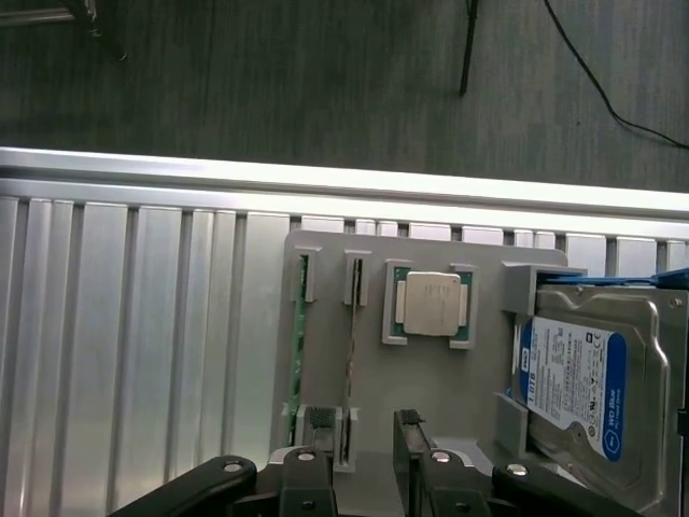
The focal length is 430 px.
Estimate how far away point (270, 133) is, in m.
1.155
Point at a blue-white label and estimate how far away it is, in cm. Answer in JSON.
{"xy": [573, 365], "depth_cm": 22.7}
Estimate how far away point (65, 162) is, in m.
0.307
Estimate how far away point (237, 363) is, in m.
0.307
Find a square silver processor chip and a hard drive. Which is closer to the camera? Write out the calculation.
Square silver processor chip: at (432, 293), depth: about 29.2 cm
Hard drive: at (599, 371), depth: about 20.6 cm
Depths: 20.6 < 29.2
Answer: hard drive
